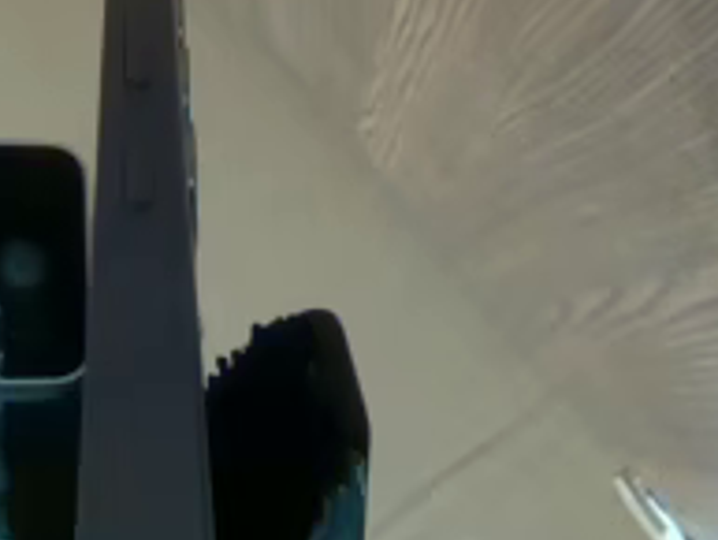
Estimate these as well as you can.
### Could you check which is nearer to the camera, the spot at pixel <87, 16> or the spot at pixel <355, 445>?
The spot at pixel <355, 445>.

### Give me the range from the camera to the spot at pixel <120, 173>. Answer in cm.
About 10.5 centimetres.

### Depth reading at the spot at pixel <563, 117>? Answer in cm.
About 46.6 centimetres.

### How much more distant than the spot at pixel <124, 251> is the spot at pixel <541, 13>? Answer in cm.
About 31.7 centimetres.

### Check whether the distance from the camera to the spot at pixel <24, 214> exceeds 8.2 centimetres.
Yes.

